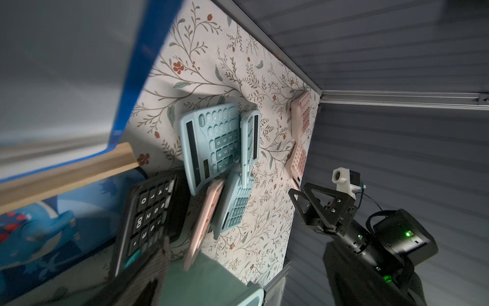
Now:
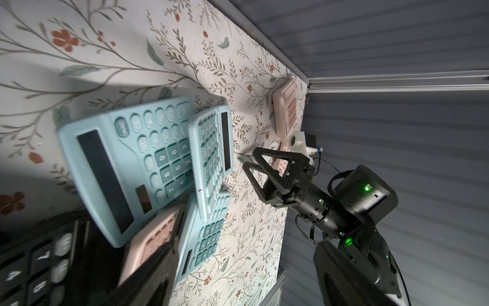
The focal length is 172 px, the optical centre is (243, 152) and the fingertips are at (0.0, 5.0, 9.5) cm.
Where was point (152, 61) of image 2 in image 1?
[217, 78]
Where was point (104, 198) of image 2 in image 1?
[192, 163]
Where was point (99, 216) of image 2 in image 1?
[190, 173]
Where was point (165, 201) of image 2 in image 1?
[216, 173]
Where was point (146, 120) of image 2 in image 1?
[213, 117]
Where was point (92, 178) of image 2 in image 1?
[189, 149]
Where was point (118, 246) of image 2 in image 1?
[194, 194]
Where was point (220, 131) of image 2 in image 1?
[253, 129]
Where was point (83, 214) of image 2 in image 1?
[178, 171]
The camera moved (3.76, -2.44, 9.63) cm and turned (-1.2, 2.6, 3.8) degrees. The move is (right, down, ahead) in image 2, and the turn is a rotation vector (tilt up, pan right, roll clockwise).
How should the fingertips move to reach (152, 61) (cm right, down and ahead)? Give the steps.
Match in image 1: (217, 78)
Lens distortion: small
Without the rotation = (217, 78) rotated by (1.2, -2.6, -3.8) degrees = (204, 75)
Disparity in x = 204 - 152 = 52 px
Pixels from centre = 204 - 243 = -39 px
Depth = (focal length · move right - pixels from centre · move ahead) / disparity = (172 · 3.76 - (-39) · 9.63) / 52 = (646.72 - (-375.57)) / 52 = 1022.29 / 52 = 19.7 cm
Right of the camera ≈ -10.5 cm
Down from the camera ≈ -9.7 cm
From the fingertips = (right, down, depth) - fingertips = (-10.5, -9.7, 19.7) - (0.0, 5.0, 9.5) = (-10.5, -14.7, 10.2) cm
Between the fingers? no
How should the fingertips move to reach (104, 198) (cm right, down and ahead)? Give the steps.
Match in image 1: (192, 163)
Lens distortion: small
Without the rotation = (192, 163) rotated by (1.2, -2.6, -3.8) degrees = (184, 163)
Disparity in x = 184 - 104 = 80 px
Pixels from centre = 184 - 243 = -59 px
Depth = (focal length · move right - pixels from centre · move ahead) / disparity = (172 · 3.76 - (-59) · 9.63) / 80 = (646.72 - (-568.17)) / 80 = 1214.89 / 80 = 15.2 cm
Right of the camera ≈ -12.4 cm
Down from the camera ≈ 3.8 cm
From the fingertips = (right, down, depth) - fingertips = (-12.4, 3.8, 15.2) - (0.0, 5.0, 9.5) = (-12.4, -1.2, 5.7) cm
Between the fingers? no
